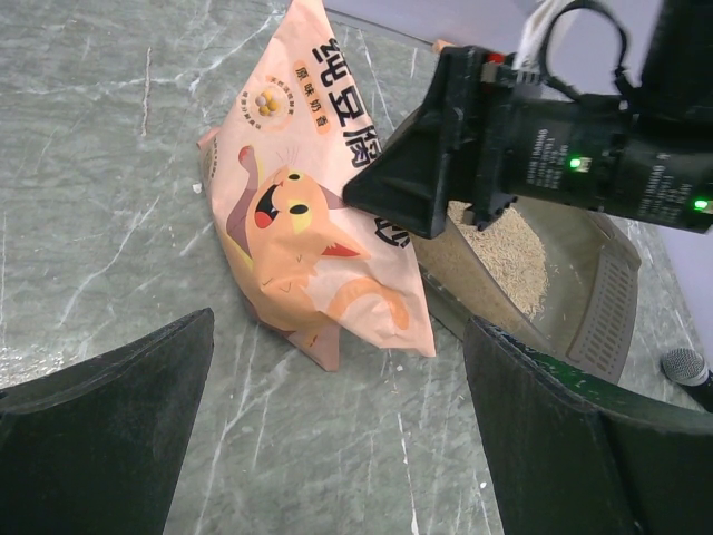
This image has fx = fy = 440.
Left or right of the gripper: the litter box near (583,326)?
Should be right.
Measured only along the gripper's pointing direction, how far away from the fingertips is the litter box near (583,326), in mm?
175 millimeters from the fingertips.
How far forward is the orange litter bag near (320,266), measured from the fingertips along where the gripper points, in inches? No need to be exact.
5 inches in the pointing direction.
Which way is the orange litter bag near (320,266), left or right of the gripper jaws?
Pretty sure it's left.
